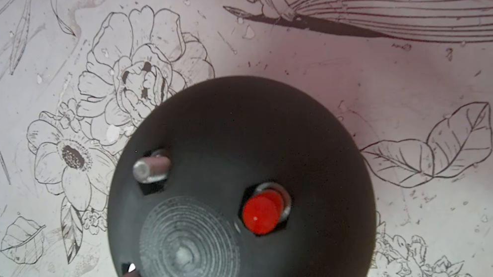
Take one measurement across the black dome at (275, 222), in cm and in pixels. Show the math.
Physical size ≈ 9.9 cm
Endpoints: (107, 201), (375, 235)
Apparent size = √((375 − 107)² + (235 − 201)²) = 270 px
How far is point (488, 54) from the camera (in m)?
0.171
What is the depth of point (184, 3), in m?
0.222
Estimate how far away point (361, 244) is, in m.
0.117
